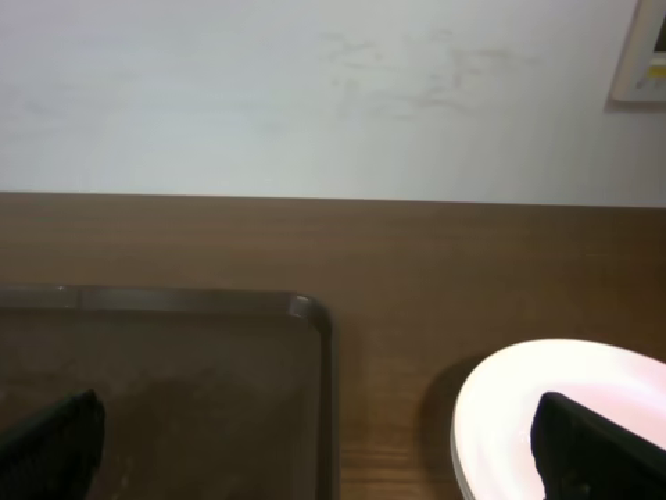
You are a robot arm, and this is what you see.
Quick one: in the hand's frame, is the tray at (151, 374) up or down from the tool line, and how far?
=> 15.4 centimeters down
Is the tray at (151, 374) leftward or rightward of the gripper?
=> left
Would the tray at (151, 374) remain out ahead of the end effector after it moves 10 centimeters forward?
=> yep
